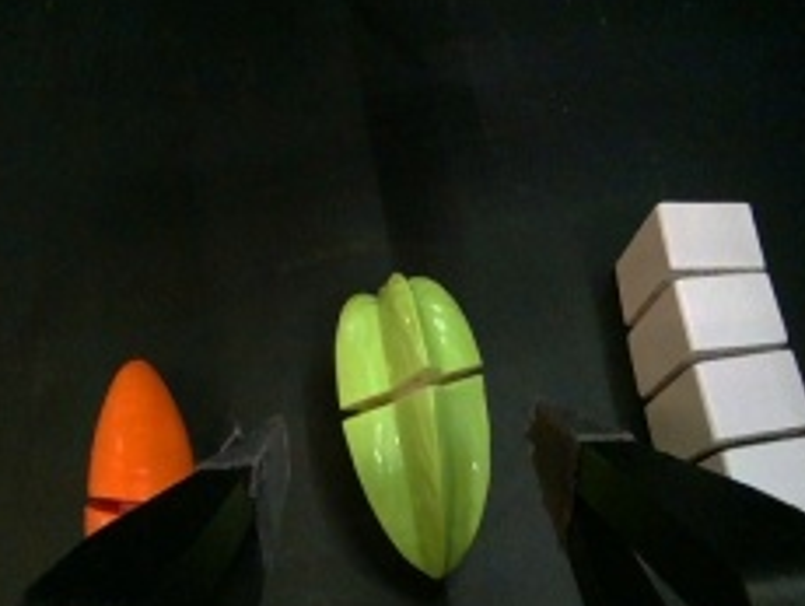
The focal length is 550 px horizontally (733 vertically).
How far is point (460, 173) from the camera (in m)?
0.241
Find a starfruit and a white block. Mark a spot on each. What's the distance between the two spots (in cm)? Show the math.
Starfruit: at (421, 422), depth ≈ 16.8 cm
White block: at (715, 345), depth ≈ 18.1 cm
Difference across the image ≈ 10.0 cm
Depth difference = 18.1 - 16.8 = 1.3 cm
Straight-line distance = √(difference across the image² + depth difference²) = √(10.0² + 1.3²) = 10.1 cm
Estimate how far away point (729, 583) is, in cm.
7.5
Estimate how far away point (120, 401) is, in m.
0.177
